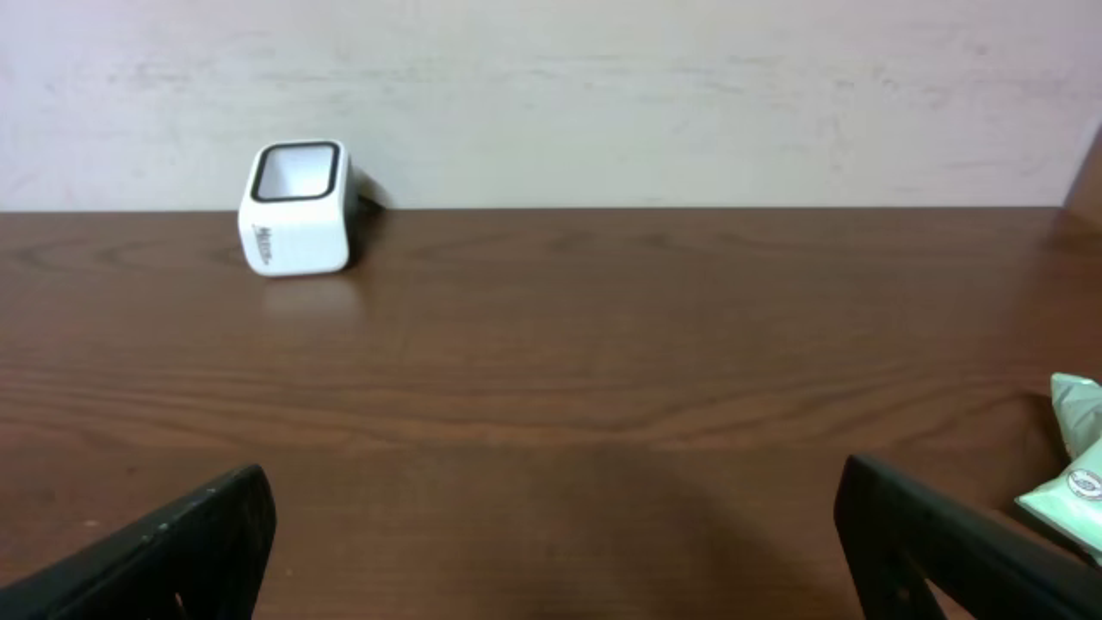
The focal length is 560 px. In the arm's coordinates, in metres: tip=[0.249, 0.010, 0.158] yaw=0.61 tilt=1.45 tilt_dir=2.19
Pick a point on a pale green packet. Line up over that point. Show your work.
Pale green packet: pixel (1061, 502)
Spot straight below the gripper: below the picture
Gap right in the picture ≈ 0.244 m
Gap up in the picture ≈ 0.120 m
Picture right, in the arm's axes = (cos(yaw), sin(yaw)) = (cos(0.61), sin(0.61)) = (0.820, 0.573)
Picture up, in the arm's axes = (-sin(yaw), cos(yaw)) = (-0.573, 0.820)
Move = gap right × picture right + gap up × picture up = 0.244 × (0.820, 0.573) + 0.120 × (-0.573, 0.820) = (0.131, 0.238) m
New position = tip + move = (0.249, 0.010) + (0.131, 0.238) = (0.380, 0.248) m
Distance to move = √(0.131² + 0.238²) = 0.272 m
Already lined up (within 0.02 m)? 0.272 ≥ 0.02, so no
